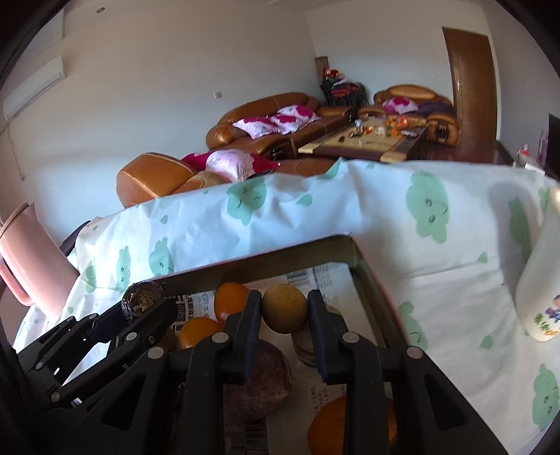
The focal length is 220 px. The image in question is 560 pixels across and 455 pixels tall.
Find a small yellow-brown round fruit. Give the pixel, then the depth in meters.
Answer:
(284, 307), 0.102 meters

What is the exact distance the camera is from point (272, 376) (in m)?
0.091

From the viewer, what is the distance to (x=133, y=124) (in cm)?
160.0

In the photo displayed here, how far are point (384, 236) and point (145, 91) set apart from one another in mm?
2630

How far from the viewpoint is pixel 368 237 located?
16.9 cm

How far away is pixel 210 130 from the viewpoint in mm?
2282

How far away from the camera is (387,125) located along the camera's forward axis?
154.5 centimetres

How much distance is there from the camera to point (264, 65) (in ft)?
8.136

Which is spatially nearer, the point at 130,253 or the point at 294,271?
the point at 294,271

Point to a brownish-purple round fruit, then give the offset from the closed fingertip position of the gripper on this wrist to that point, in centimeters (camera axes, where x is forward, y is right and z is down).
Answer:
[258, 377], offset (-4.1, -1.3, 2.9)

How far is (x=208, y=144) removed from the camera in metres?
2.301

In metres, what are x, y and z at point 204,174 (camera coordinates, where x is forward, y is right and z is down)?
(1.071, -0.419, -0.359)

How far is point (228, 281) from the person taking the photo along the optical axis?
177 millimetres

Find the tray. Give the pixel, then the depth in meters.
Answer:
[368, 266], 0.122 meters

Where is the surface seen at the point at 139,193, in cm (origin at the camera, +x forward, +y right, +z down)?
(105.2, -84.7, -28.2)

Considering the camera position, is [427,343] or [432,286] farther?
[432,286]

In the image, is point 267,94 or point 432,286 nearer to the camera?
point 432,286

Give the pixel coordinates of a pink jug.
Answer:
(27, 255)

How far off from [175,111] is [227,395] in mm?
2672

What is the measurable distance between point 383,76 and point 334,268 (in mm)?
4266

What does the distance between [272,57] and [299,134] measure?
6.082ft
